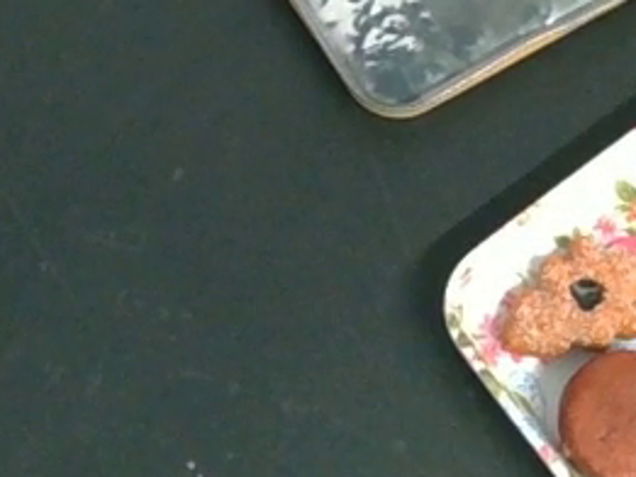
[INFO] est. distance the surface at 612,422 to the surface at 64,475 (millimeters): 174
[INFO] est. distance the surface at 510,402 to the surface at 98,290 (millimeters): 141
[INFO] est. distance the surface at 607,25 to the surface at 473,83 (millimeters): 60
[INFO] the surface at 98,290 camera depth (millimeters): 363
